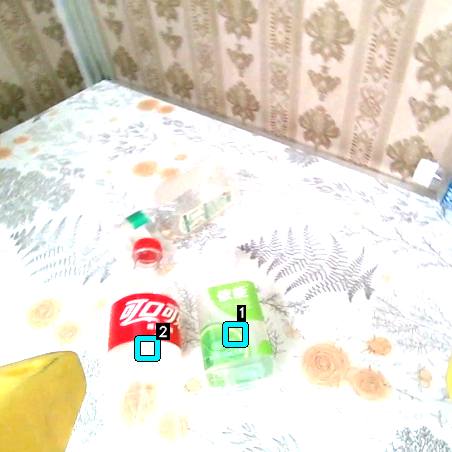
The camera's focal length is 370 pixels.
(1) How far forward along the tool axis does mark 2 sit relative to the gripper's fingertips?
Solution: It's 16 centimetres.
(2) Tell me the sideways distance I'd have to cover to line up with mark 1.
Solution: 2 centimetres left.
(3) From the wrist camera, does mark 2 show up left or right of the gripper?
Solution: Easy: left.
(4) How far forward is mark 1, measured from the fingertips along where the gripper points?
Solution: Roughly 16 centimetres ahead of the tips.
